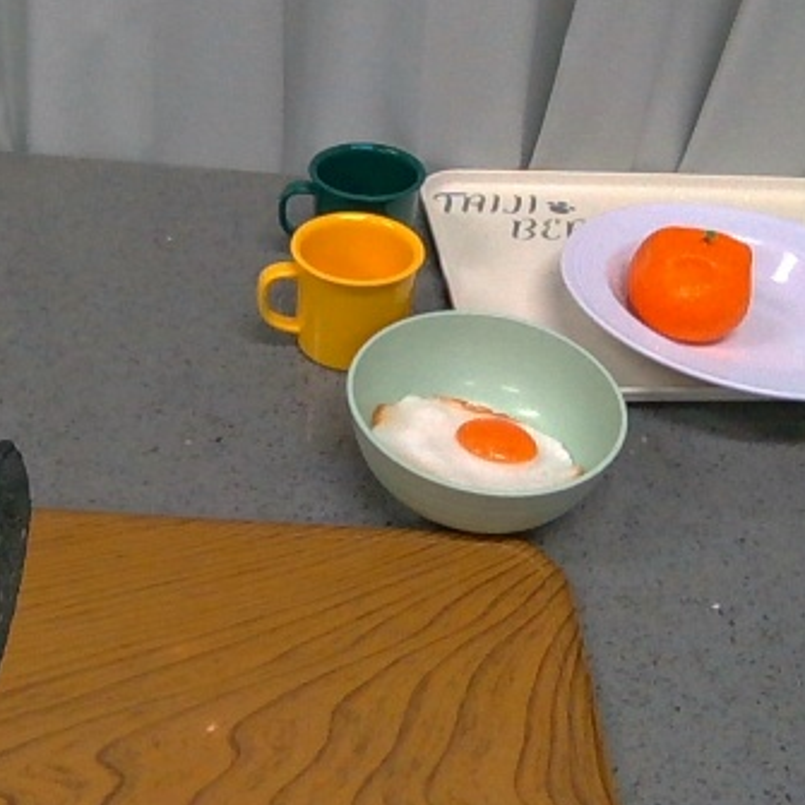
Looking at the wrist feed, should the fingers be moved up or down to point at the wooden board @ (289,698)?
down

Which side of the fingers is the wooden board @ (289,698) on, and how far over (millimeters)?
left by 26

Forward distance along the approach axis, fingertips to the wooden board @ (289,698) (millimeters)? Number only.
165

